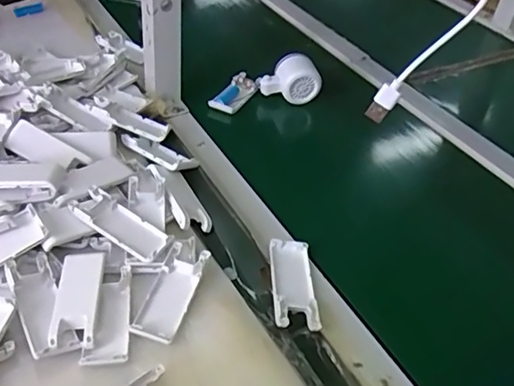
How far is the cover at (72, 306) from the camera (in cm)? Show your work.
Opposite edges: (97, 252), (83, 347)
True size ≈ 8.6 cm
Apparent size = √((97 − 83)² + (347 − 252)²) = 96 px
Focal length ≈ 540 px
Depth = focal length × true size / apparent size = 540 × 8.6 / 96 = 48.4 cm
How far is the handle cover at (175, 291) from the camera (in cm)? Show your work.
Opposite edges: (195, 238), (143, 337)
True size ≈ 10.2 cm
Apparent size = √((195 − 143)² + (337 − 238)²) = 112 px
Depth = focal length × true size / apparent size = 540 × 10.2 / 112 = 49.2 cm
